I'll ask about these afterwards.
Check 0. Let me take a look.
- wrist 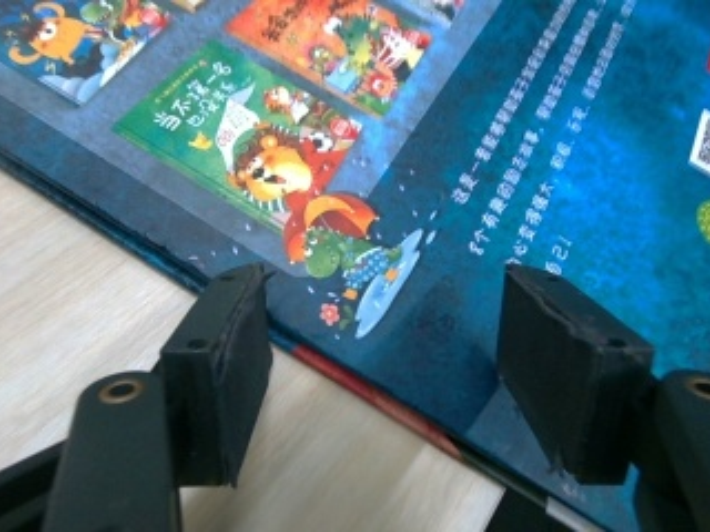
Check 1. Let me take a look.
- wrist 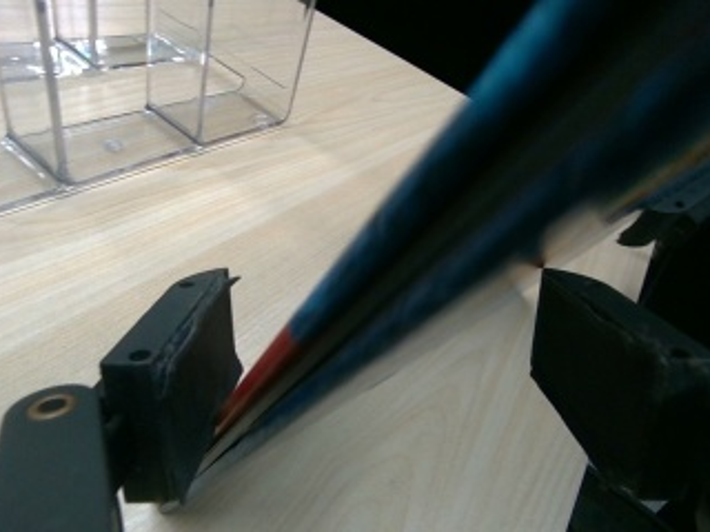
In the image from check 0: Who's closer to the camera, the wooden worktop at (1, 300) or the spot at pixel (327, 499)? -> The spot at pixel (327, 499)
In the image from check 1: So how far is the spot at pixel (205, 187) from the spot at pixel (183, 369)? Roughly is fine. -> Approx. 205 mm
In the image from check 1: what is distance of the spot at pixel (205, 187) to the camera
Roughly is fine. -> Approx. 260 mm
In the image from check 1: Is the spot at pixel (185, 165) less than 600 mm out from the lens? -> Yes
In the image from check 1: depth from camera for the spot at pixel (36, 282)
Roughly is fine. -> Approx. 187 mm
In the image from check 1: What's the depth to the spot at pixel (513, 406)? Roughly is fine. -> Approx. 219 mm
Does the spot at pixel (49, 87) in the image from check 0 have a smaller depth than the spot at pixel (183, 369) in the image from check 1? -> No
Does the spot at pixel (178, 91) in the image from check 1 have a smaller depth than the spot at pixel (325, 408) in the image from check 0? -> No
